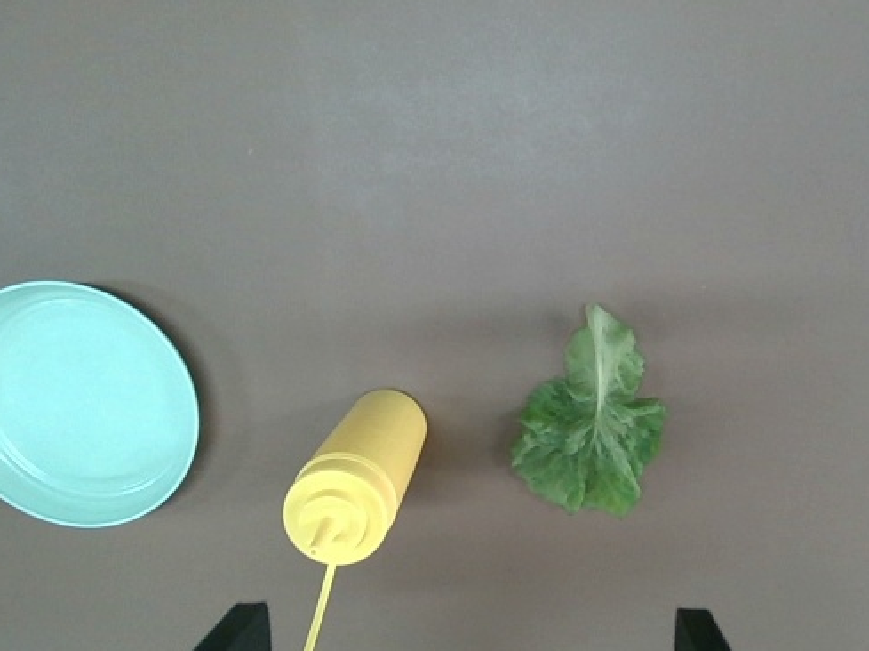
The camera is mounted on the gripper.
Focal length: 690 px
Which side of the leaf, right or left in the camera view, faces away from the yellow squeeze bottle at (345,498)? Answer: Right
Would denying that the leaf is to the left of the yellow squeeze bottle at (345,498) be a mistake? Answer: No
